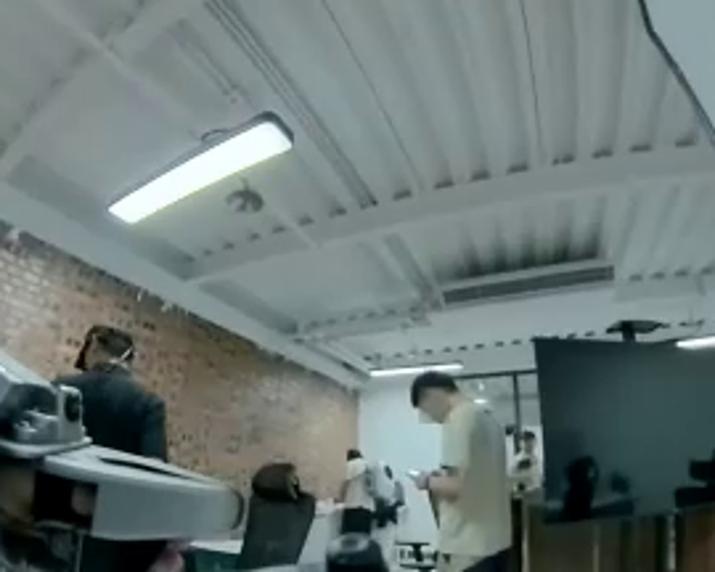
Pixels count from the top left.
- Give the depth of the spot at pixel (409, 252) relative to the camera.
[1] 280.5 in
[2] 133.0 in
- 2
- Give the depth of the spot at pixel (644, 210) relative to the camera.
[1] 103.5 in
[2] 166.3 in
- 1
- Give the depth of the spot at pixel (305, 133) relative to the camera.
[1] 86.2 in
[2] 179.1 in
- 1
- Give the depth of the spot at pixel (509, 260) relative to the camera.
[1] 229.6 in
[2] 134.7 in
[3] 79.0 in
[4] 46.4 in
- 2
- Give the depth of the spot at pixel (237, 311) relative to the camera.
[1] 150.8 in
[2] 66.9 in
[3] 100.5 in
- 1
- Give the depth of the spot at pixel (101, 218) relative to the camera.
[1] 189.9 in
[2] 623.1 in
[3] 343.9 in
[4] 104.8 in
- 4
